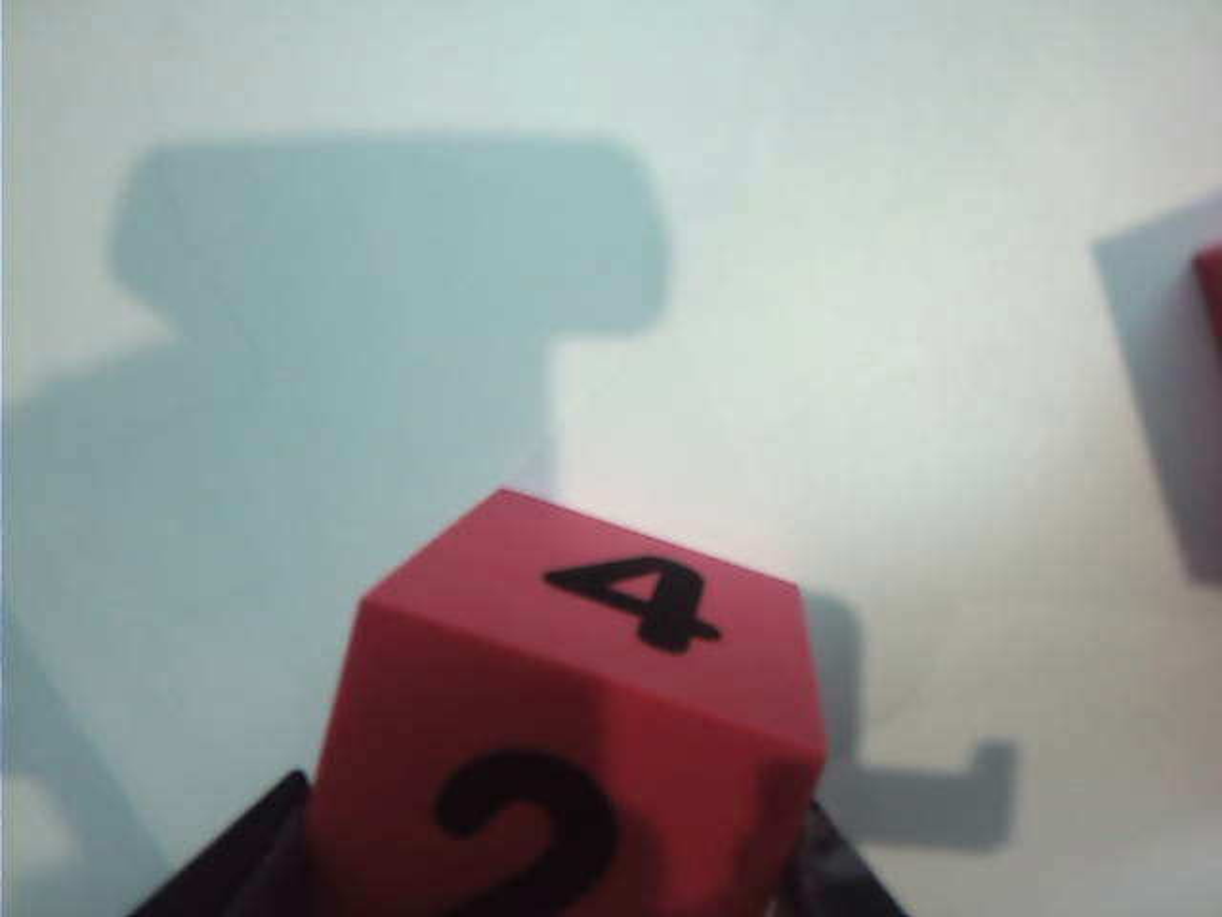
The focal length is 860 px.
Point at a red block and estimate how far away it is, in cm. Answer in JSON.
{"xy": [579, 726], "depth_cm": 8.9}
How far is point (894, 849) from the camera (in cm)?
14.2
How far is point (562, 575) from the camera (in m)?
0.110
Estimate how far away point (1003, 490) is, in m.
0.128
